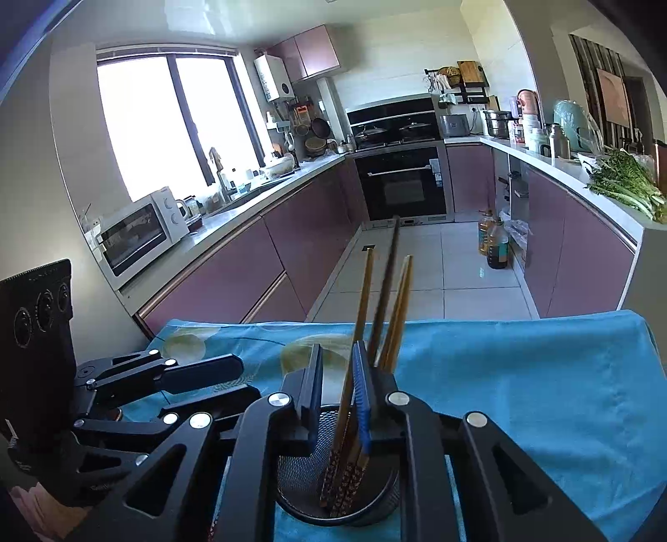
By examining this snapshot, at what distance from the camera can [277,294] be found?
1.242m

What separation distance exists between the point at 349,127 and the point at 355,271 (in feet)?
5.503

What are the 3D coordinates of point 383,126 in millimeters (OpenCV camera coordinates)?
(468, -1567, 2084)

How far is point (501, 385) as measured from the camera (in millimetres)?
220

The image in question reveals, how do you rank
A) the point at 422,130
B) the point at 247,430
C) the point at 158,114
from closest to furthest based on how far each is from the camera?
the point at 247,430
the point at 158,114
the point at 422,130

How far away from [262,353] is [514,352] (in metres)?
0.342

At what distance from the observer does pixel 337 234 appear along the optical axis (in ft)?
6.558

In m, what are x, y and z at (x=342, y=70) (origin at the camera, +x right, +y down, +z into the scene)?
(0.076, -2.274, 1.947)

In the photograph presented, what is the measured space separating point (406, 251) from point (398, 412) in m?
2.036

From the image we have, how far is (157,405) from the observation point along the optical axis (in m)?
0.329

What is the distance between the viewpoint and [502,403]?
0.205 m

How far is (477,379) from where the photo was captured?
23.8cm

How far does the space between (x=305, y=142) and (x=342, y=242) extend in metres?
1.314

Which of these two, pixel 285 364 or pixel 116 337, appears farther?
pixel 116 337

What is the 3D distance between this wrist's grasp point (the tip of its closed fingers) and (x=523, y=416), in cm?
21.8

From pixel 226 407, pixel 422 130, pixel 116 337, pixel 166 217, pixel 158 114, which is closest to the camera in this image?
pixel 226 407

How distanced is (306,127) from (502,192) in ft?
6.702

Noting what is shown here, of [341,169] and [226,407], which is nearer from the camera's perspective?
[226,407]

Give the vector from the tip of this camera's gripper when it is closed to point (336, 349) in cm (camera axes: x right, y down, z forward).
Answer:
(0.1, 4.4, 20.4)

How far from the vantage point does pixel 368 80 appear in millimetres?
2011

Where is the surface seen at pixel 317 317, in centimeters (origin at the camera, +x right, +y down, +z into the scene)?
(-11.2, 17.8, 161.6)

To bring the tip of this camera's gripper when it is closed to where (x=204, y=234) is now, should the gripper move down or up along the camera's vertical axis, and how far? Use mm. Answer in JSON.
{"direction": "up", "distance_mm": 244}

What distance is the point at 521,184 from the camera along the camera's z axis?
1127 millimetres

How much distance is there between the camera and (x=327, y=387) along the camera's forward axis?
29.9 cm

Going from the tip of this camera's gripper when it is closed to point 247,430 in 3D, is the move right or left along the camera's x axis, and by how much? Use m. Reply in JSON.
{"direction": "left", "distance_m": 0.027}

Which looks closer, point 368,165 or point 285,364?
point 285,364

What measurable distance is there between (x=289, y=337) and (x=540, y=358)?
0.342 m
